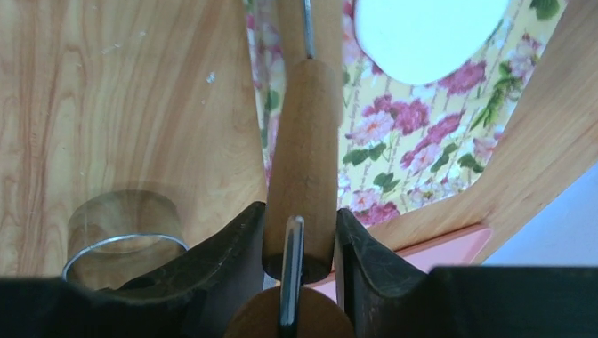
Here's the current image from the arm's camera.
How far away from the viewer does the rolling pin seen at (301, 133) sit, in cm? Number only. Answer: 13.9
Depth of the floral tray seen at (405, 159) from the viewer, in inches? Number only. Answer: 12.6
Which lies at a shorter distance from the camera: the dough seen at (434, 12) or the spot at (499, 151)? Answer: dough seen at (434, 12)
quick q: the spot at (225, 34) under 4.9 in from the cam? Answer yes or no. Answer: no
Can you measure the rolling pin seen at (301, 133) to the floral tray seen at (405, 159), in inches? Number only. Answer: 8.0
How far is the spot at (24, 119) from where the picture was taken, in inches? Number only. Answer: 7.2
